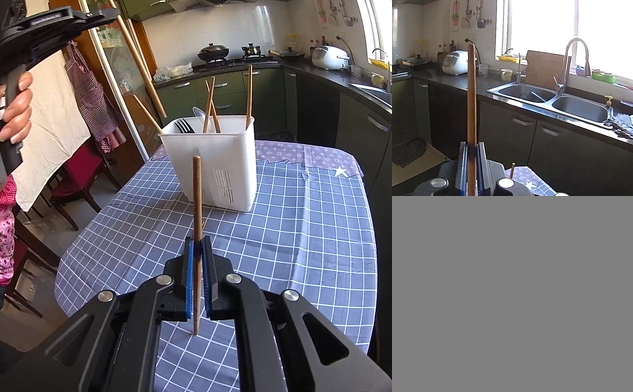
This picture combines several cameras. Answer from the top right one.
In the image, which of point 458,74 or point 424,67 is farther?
point 424,67

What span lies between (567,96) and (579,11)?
71.7cm

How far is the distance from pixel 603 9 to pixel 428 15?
6.559 ft

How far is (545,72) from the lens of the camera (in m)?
1.406

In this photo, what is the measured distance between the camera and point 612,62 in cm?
124.9

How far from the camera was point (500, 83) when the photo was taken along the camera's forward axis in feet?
4.662

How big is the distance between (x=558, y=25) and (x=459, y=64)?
0.943 meters

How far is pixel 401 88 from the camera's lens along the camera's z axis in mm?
1464

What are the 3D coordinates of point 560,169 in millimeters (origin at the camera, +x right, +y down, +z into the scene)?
(281, 382, 920)

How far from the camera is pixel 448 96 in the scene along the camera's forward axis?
1.304 metres

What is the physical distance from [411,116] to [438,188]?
187.6cm

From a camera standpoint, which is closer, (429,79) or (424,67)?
(429,79)

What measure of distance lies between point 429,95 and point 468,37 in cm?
76.0

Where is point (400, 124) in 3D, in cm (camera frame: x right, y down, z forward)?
(-112.3, 27.1, 154.1)

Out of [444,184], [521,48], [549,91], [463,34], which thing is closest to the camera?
[444,184]

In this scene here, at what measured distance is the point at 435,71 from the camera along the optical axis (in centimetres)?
165.8

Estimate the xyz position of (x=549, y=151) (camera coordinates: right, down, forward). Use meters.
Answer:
(0.209, 0.286, 0.939)

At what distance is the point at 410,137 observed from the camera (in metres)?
1.699

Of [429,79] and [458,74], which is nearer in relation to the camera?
[429,79]

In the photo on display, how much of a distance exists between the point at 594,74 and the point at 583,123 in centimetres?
59.5

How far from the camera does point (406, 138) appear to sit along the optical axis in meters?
1.647

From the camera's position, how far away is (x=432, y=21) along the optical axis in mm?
1948

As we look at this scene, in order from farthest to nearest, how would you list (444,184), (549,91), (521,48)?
(521,48) > (549,91) > (444,184)
